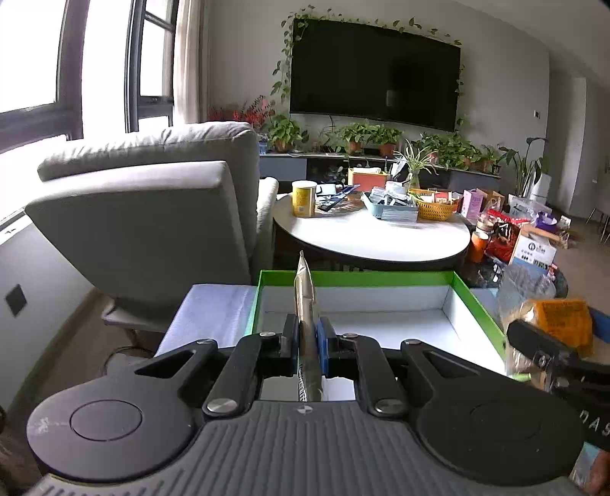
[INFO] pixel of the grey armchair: (153, 214)
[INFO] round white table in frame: yes
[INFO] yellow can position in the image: (304, 198)
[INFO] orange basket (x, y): (435, 208)
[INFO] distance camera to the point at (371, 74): 211.5 cm
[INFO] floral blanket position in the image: no floral blanket in view
